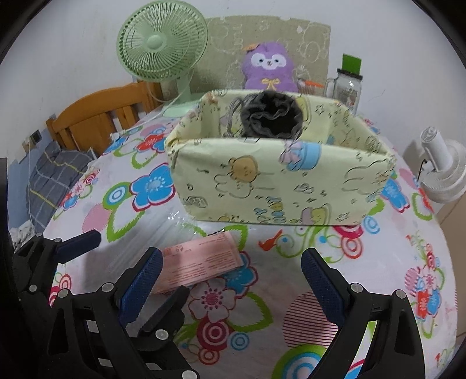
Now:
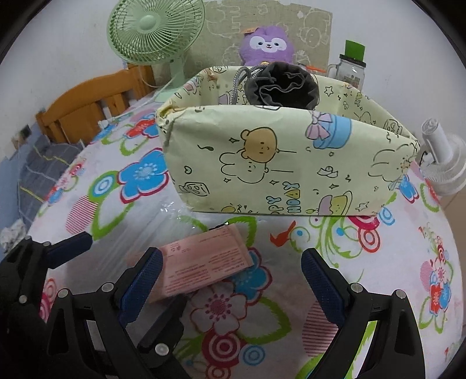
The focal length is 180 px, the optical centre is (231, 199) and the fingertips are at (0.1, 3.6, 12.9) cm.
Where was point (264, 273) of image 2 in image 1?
[252, 272]
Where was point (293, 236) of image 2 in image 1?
[279, 242]
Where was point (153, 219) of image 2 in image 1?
[161, 226]
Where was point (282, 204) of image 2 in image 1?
[269, 215]
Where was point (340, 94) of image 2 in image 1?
[331, 112]
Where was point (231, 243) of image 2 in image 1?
[225, 246]
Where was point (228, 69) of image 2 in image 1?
[228, 93]
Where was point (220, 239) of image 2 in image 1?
[216, 243]
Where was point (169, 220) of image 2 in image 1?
[175, 227]
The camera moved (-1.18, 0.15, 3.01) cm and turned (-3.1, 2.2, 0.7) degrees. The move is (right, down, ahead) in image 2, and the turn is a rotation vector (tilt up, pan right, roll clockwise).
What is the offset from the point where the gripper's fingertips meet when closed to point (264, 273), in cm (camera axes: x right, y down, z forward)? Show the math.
Match in image 1: (252, 272)
Lens distortion: small
With the camera's turn undone = (252, 272) rotated by (3.1, -2.2, -0.7) degrees = (245, 260)
Shift in x = 245 - 264 = -19 px
Pixels from centre = 245 - 231 = 14 px
Depth = (focal length * move right - pixels from centre * move ahead) / shift = (180 * (-1.18) - 14 * 3.01) / (-19) = (-212.4 - 42.14) / (-19) = -254.54 / (-19) = 13.4 cm
Right of the camera: about 2.6 cm
Down from the camera: about 5.9 cm
Offset = (right, down, depth) - fingertips = (2.6, 5.9, 13.4) - (0.1, 3.6, 12.9) = (2.5, 2.3, 0.5) cm
If I closed now, would that point be between the fingertips? no
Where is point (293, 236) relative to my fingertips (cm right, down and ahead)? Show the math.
Match in image 1: (279, 242)
Lens distortion: too large to triangulate
Depth: about 14.5 cm
Right of the camera: about 5.3 cm
Down from the camera: about 3.1 cm
Offset = (right, down, depth) - fingertips = (5.3, 3.1, 14.5) - (0.1, 3.6, 12.9) = (5.2, -0.5, 1.6) cm
If I closed now, would that point be between the fingertips? no
